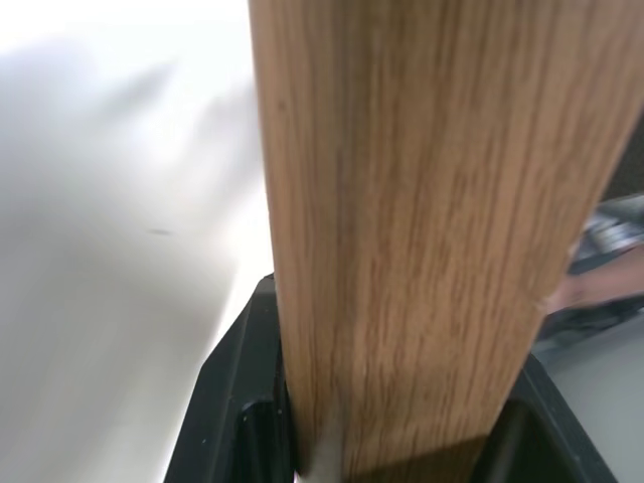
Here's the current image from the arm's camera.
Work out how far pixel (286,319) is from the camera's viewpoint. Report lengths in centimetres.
5.7 centimetres.

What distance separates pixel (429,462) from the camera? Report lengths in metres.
0.063 metres.

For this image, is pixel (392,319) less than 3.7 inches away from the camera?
Yes.

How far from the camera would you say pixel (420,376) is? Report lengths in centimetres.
5.6 centimetres.

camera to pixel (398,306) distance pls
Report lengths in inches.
2.1 inches.

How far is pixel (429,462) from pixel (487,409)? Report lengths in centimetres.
1.3 centimetres.

